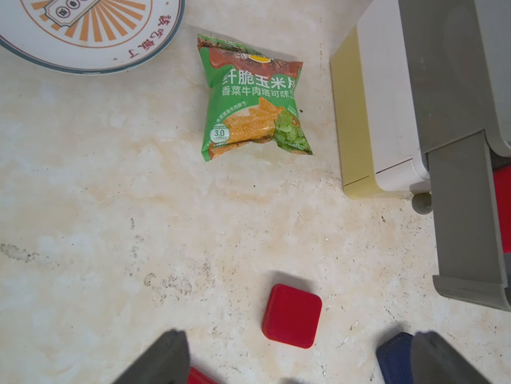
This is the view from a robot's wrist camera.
please estimate depth for the red box at (294, 306)
(Unit: inches) 12.5 inches.
With the gripper opened to 1.3 inches, will the red box at (294, 306) fit between the fingers? No.
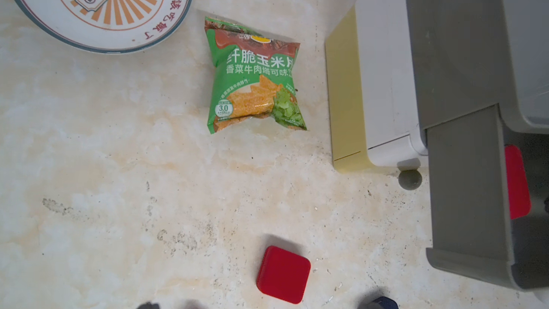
please estimate depth for the red box at (284, 273)
(Unit: inches) 12.0 inches.
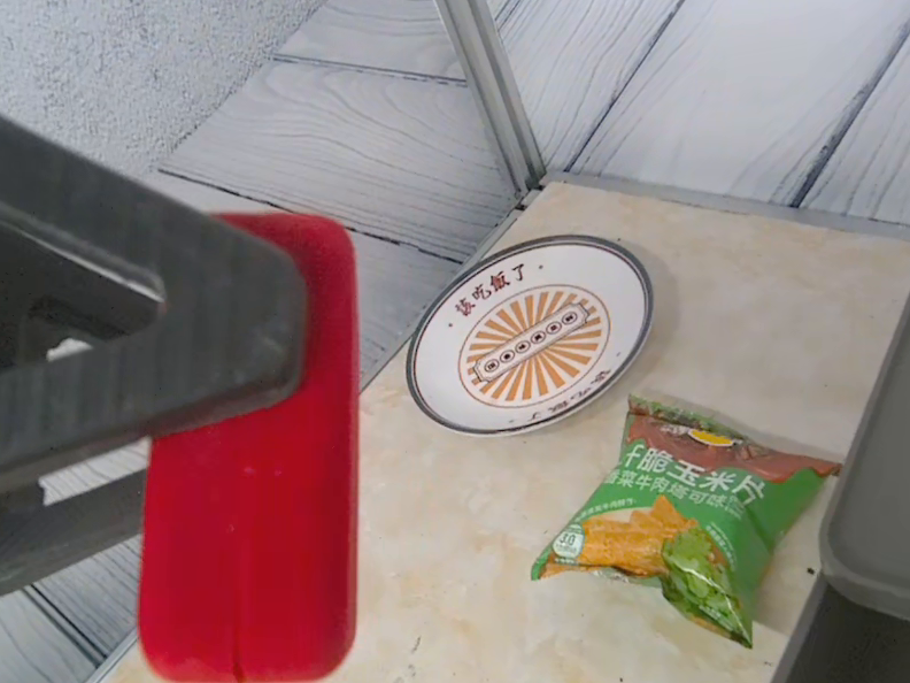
please estimate depth for the round plate
(Unit: inches) 23.8 inches.
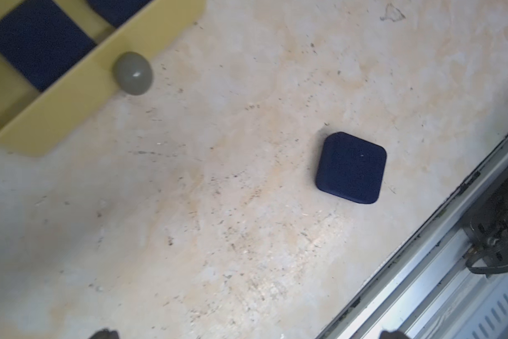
please estimate depth for the grey knob
(Unit: inches) 7.8 inches.
